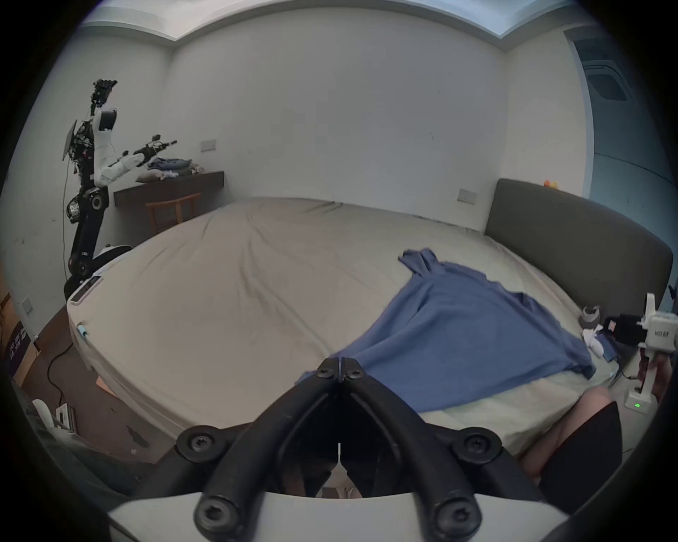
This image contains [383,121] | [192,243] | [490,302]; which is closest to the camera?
[490,302]

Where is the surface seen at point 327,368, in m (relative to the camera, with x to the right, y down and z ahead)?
(-0.006, 0.050, 0.096)

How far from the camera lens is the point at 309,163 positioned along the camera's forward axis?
132.9 cm

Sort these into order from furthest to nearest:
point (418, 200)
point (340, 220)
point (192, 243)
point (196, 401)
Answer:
point (418, 200) → point (340, 220) → point (192, 243) → point (196, 401)

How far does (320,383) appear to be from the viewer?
0.268 feet

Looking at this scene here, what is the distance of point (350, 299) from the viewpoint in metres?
0.44

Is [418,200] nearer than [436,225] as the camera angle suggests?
No

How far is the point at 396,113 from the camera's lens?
3.591ft

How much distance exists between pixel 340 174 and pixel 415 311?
1245 millimetres

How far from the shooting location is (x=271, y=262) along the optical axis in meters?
0.55

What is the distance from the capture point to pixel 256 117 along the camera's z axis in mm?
1154

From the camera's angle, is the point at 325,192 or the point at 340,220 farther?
the point at 325,192

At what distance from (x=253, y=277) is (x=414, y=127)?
57.09 inches

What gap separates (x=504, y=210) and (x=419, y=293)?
1.31 meters

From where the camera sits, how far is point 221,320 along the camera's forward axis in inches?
13.05

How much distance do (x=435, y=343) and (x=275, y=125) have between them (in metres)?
1.63

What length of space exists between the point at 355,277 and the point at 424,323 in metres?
0.22

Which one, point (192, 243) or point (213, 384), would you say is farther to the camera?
point (192, 243)

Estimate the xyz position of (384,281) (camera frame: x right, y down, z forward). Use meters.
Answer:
(0.119, 0.025, 0.522)

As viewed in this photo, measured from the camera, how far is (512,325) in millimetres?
377

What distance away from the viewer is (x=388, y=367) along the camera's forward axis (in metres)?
0.28

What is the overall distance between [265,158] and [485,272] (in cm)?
157.9

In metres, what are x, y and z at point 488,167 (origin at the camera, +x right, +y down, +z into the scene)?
(1.186, -0.833, 1.171)
